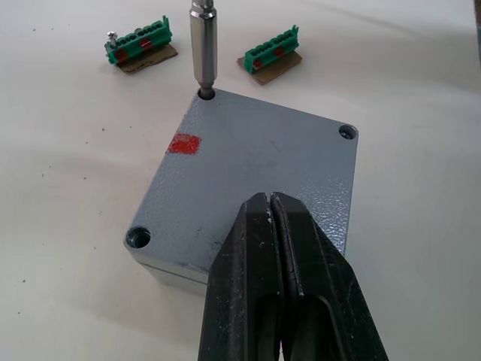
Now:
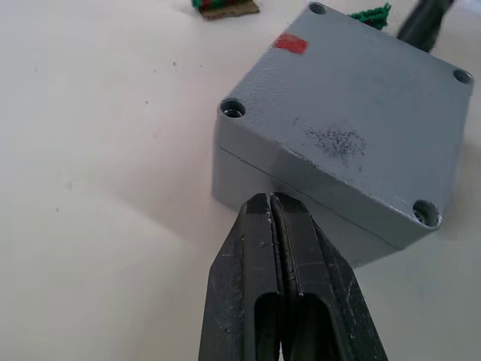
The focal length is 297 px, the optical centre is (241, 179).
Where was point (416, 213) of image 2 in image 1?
hidden
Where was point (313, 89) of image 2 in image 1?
[216, 169]
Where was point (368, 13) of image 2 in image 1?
[278, 39]
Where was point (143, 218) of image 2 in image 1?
[99, 298]
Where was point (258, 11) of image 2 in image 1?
[176, 54]
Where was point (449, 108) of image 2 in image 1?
[341, 154]
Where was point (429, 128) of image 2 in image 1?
[323, 180]
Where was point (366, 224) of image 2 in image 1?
hidden
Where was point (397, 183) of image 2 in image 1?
hidden
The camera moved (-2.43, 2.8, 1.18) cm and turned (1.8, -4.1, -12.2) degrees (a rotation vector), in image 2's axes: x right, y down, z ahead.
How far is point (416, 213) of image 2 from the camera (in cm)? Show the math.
In image 1: hidden, so can't triangulate
Depth: about 8.2 cm
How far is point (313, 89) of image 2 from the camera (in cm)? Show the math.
In image 1: (216, 169)
Lens distortion: small
Corrected for the turn = (216, 169) rotated by (-1.8, 4.1, 12.2) degrees = (239, 175)
Parallax in y = 175 - 89 = 86 px
Pixels from centre = 175 - 179 = -4 px
Depth = (focal length * move down - pixels from centre * move ahead) / parallax = (297 * 2.8 - (-4) * 1.18) / 86 = (831.6 - (-4.72)) / 86 = 836.32 / 86 = 9.7 cm
